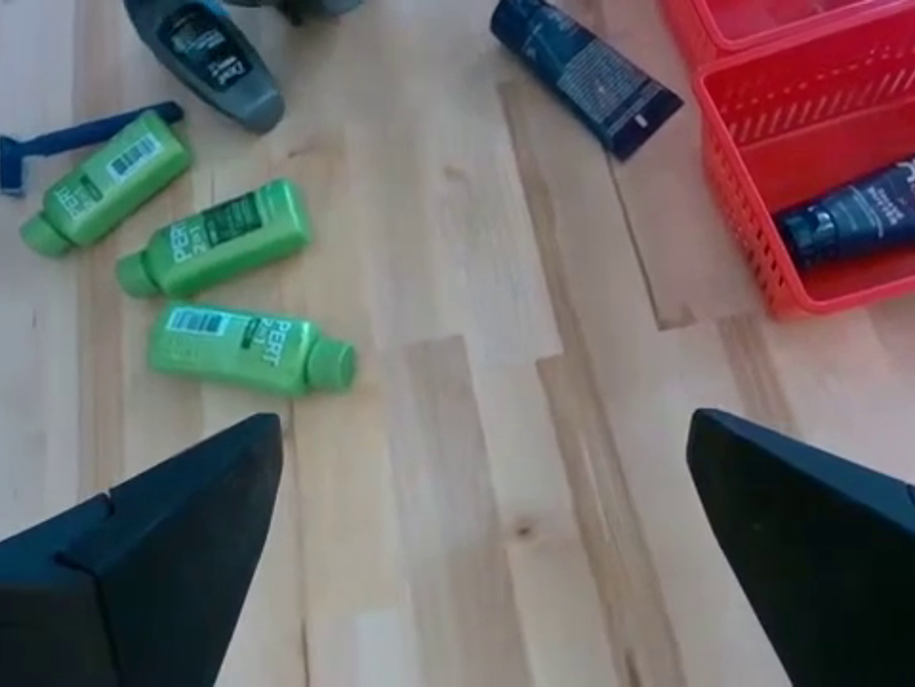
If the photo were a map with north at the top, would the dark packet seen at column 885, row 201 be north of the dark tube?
No
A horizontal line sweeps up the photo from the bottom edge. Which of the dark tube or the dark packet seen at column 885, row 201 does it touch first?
The dark packet
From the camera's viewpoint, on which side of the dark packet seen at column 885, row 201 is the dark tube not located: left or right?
Right
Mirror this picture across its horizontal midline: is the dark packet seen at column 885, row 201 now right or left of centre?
Right
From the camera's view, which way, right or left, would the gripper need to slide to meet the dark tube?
Right
